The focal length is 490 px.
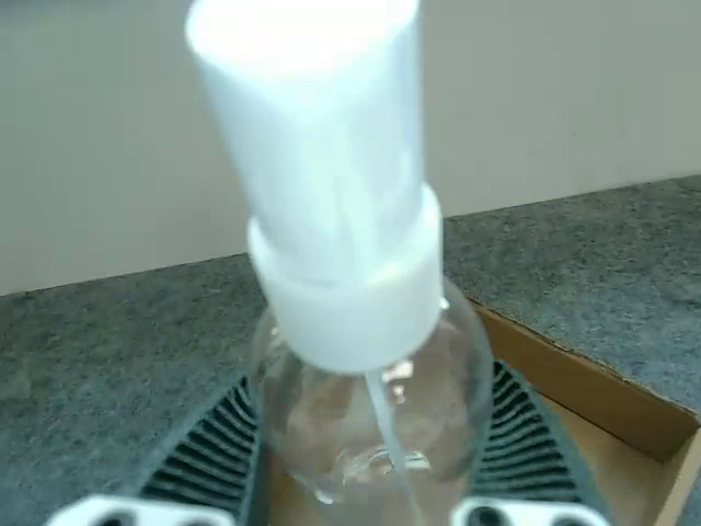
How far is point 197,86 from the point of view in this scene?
330 mm

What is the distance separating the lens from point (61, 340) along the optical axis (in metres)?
0.371

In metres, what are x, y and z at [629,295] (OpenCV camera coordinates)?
(0.173, 0.021, 0.322)

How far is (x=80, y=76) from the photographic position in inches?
12.67

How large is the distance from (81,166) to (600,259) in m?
0.379

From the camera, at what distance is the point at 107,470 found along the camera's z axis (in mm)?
284

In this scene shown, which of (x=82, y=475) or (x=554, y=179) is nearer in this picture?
(x=82, y=475)

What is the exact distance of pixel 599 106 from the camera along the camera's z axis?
0.351 meters

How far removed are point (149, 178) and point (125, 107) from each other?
2.12 inches

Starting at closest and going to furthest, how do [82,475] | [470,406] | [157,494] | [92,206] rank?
1. [157,494]
2. [470,406]
3. [82,475]
4. [92,206]

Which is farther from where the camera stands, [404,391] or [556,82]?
[556,82]

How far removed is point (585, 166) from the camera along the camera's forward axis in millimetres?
386

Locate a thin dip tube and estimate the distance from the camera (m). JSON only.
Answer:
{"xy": [386, 433], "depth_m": 0.093}

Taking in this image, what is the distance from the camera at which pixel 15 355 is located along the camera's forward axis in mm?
364

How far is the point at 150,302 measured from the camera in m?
0.387

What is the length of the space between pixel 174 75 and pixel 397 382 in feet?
0.997

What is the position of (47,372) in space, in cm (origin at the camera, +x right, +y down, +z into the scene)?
(-22.2, 7.6, 34.8)

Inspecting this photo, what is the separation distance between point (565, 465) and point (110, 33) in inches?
13.46
